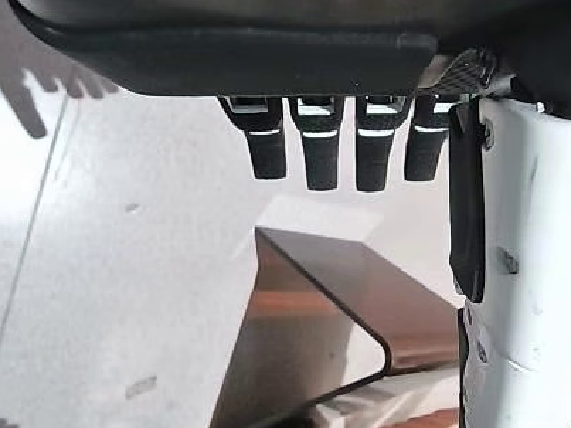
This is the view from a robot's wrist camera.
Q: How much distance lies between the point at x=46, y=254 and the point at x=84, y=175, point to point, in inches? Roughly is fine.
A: 4 in.
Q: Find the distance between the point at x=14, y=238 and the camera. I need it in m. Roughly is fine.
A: 0.55 m.
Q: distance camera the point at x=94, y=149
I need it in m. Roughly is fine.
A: 0.58 m.
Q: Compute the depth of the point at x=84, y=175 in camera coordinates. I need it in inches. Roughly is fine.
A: 23 in.
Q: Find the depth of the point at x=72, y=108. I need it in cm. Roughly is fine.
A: 55 cm.
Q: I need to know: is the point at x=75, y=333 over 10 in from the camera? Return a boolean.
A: True
